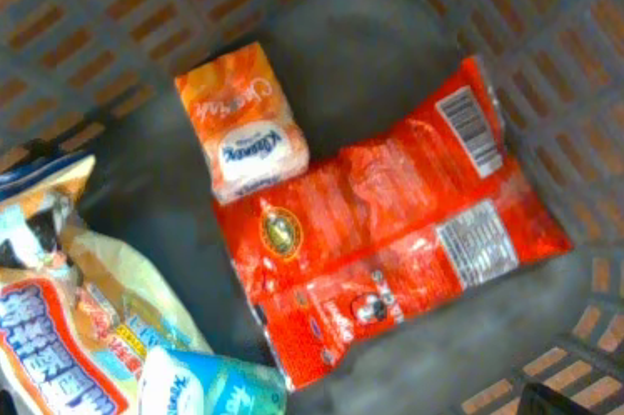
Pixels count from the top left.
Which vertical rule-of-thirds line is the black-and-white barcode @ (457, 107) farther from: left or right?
left
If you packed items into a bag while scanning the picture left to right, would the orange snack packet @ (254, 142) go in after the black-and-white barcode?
no
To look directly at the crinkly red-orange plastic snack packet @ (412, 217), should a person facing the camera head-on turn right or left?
left
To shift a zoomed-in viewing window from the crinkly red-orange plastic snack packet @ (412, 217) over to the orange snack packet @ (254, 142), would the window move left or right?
left
